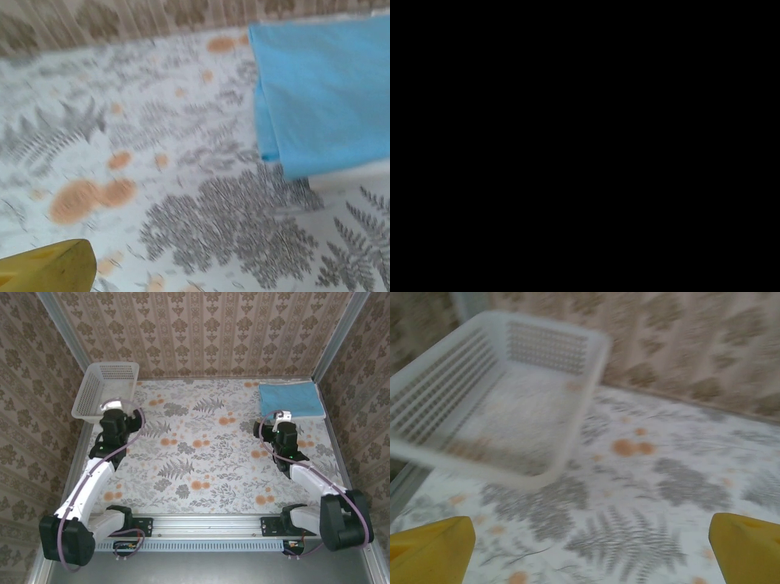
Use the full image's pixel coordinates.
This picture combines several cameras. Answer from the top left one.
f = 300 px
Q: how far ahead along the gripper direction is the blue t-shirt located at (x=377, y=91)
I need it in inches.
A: 7.5
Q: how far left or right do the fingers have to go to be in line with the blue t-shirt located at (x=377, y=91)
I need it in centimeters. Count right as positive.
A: 12.4
